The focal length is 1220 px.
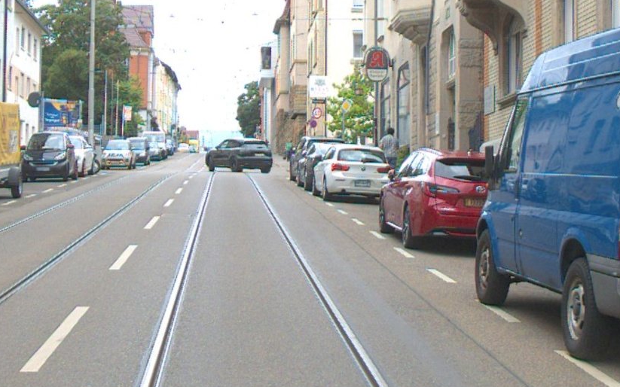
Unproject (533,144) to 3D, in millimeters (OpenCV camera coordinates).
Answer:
(1948, -411, 10702)

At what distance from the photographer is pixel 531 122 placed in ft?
35.3

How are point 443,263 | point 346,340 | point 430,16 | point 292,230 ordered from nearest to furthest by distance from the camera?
1. point 346,340
2. point 443,263
3. point 292,230
4. point 430,16

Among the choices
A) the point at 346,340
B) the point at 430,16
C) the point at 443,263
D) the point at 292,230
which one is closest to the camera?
the point at 346,340

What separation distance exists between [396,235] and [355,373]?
1225 centimetres

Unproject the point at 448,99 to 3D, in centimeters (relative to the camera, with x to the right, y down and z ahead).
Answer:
(393, -255, 3471)

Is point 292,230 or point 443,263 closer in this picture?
point 443,263

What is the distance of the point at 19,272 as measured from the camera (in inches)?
527

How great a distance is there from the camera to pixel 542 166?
401 inches

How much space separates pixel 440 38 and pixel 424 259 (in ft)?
64.0

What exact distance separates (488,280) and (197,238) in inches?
282

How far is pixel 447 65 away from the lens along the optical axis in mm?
34721

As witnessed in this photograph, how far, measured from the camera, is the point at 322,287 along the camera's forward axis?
12752mm

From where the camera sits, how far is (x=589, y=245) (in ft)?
30.4

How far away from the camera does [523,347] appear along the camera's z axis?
30.6 feet

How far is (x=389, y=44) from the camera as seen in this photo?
1787 inches

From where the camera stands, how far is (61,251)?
15771mm

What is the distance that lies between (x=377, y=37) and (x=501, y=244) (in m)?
37.8

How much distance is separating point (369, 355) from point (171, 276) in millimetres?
5051

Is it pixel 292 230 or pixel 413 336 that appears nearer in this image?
pixel 413 336

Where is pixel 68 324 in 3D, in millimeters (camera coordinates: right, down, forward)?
(-1949, 1011, 9785)

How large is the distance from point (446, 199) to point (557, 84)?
7319mm

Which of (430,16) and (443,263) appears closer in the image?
(443,263)
